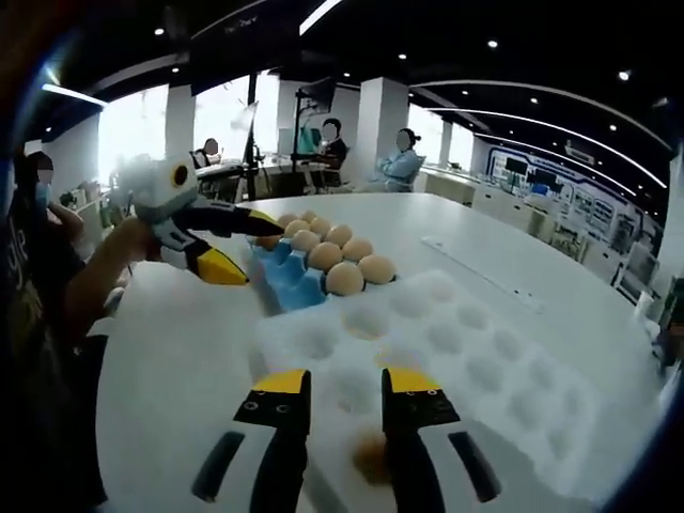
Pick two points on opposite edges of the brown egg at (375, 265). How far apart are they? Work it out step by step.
Real size ≈ 3.7 cm
Endpoints: (369, 255), (386, 283)
Size in the image = √((386 − 369)² + (283 − 255)²) = 33 px
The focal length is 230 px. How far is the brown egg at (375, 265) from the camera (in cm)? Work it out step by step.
Distance from the camera = focal length × real size ÷ size in the image = 230 × 3.7 ÷ 33 = 25.8 cm
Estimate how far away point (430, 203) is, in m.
0.847
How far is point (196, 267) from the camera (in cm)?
16.3
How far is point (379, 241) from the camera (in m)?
0.448
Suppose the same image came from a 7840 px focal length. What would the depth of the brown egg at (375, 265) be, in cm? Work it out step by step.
Distance from the camera = focal length × real size ÷ size in the image = 7840 × 3.7 ÷ 33 = 879.0 cm
